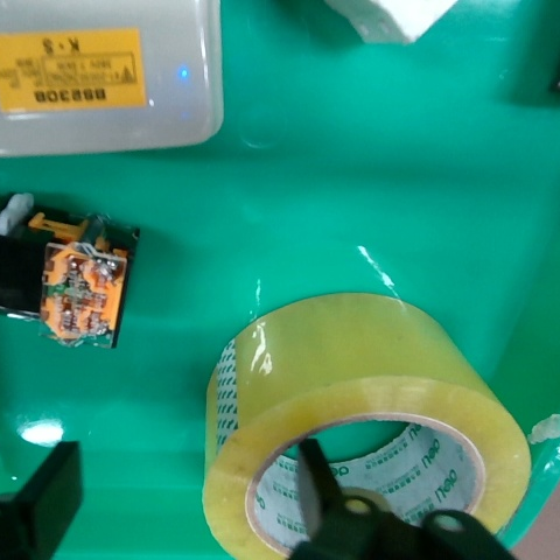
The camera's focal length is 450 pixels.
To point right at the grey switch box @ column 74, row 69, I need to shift 0.018 metres left and 0.110 metres up.
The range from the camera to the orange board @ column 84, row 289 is 0.137 metres.
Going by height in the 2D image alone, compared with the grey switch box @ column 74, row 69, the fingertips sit lower.
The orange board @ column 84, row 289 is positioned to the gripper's left.
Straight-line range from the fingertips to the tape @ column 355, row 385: 0.068 metres.
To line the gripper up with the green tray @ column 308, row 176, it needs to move 0.040 metres right.
